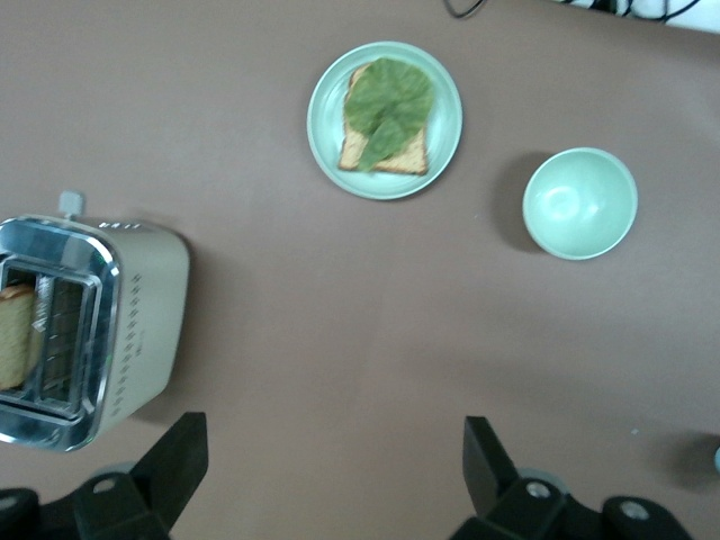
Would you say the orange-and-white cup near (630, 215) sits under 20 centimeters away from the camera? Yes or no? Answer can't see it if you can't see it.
can't see it
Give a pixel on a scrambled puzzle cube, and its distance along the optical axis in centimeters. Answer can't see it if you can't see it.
can't see it
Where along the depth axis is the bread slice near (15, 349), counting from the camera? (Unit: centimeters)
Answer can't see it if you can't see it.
45.4 centimeters.
